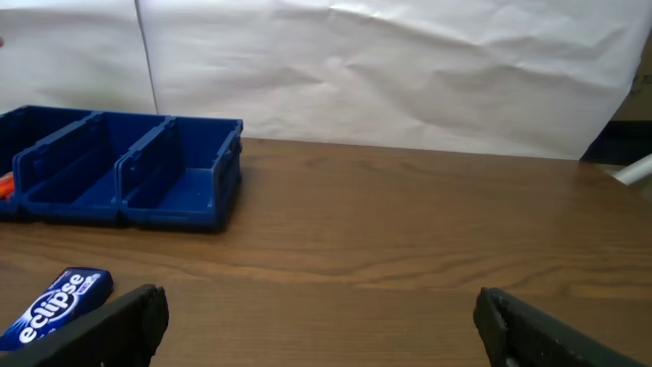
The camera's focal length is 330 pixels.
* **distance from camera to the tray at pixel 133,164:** 36cm.
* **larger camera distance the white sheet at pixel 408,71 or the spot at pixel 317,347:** The white sheet at pixel 408,71.
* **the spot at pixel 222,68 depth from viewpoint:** 55cm.
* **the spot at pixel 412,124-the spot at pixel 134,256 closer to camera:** The spot at pixel 134,256.
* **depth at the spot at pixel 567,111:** 60cm.
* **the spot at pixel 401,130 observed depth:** 61cm.
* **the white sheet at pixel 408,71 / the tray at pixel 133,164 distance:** 43cm.
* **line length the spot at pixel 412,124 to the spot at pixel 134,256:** 48cm.
